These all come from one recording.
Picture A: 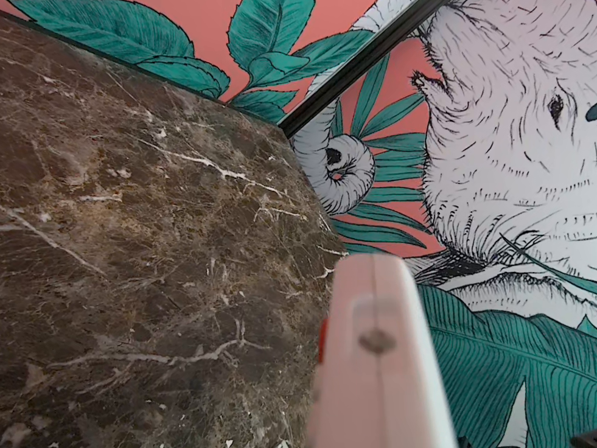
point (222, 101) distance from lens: 32 inches.
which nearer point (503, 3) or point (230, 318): Point (230, 318).
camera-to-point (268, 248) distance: 24 inches.
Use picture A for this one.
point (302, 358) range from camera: 21 inches.
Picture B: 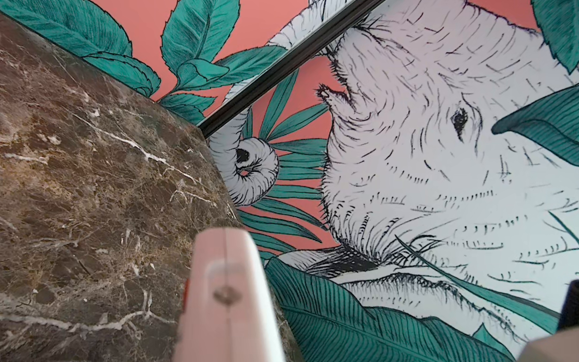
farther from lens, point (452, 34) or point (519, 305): Point (452, 34).
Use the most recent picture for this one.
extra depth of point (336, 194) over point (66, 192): 18 inches.
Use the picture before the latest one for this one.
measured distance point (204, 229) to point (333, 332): 18 inches.
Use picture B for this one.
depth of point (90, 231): 12 inches.
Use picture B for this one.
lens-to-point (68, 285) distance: 10 inches.
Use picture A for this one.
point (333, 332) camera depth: 3 inches.
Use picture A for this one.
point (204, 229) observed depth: 21 inches.
